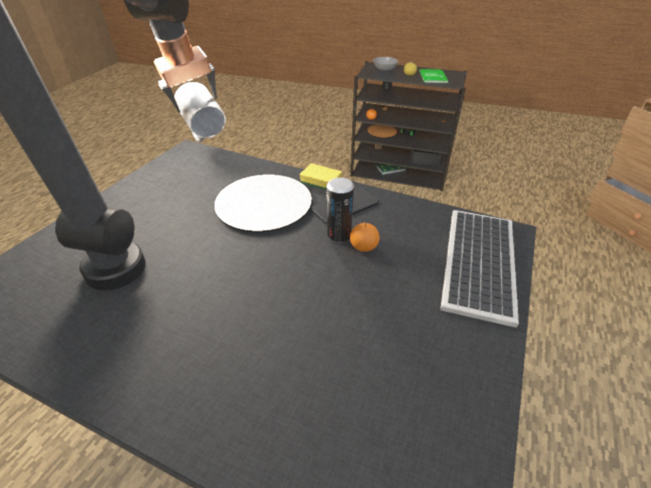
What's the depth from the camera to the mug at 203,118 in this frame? ~106.4 cm
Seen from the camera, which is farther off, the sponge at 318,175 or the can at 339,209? the sponge
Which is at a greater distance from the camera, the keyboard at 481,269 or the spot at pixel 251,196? the spot at pixel 251,196
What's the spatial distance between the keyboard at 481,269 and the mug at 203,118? ~78.9 cm
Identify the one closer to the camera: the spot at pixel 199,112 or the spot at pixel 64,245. the spot at pixel 64,245
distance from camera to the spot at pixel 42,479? ~132.9 cm
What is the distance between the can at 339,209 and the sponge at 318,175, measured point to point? ~24.0 cm
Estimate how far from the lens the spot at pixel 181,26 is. ~83.2 cm
